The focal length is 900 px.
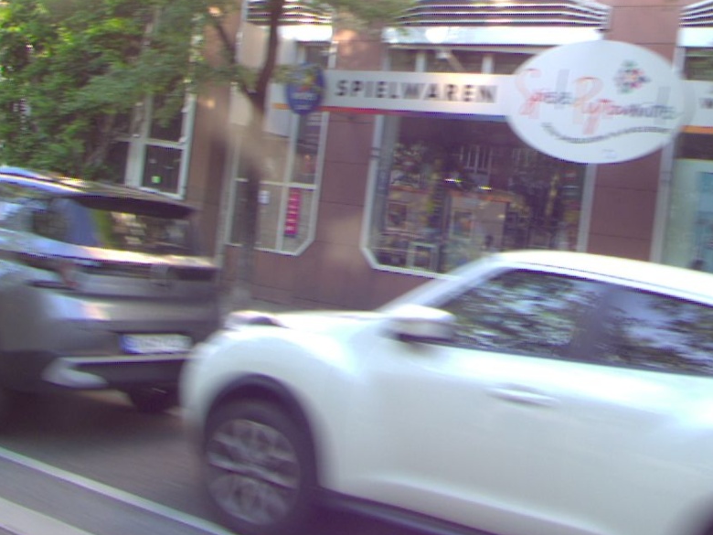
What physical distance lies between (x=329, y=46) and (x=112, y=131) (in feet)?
13.1

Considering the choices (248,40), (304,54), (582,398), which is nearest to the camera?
(582,398)

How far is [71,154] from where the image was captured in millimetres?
16588

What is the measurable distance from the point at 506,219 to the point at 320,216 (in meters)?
6.57

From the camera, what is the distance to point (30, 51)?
17584mm

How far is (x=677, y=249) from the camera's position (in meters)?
12.4

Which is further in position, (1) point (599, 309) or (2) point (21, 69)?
(2) point (21, 69)

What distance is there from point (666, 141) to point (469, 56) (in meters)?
5.06

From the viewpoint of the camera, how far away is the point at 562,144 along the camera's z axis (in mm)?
11692

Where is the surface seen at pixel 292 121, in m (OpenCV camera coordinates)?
(-1.10, -2.51, 16.20)

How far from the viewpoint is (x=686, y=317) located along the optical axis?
3.56 m

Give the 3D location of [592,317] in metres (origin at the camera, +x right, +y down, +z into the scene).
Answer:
(1.01, 0.21, 3.76)

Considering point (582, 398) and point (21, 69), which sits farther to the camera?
point (21, 69)

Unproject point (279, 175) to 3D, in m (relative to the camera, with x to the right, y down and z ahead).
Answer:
(-1.35, -1.60, 16.45)

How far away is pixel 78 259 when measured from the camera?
5.68 meters

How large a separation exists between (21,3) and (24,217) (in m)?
12.6

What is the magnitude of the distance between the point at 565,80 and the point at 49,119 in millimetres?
9903

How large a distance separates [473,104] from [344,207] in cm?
374

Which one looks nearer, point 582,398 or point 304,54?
point 582,398

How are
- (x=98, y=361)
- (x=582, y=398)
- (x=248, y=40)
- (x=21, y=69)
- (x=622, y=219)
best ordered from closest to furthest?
(x=582, y=398), (x=98, y=361), (x=622, y=219), (x=248, y=40), (x=21, y=69)

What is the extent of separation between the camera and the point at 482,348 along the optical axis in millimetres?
4021

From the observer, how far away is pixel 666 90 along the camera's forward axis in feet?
35.6

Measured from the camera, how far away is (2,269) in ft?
19.0
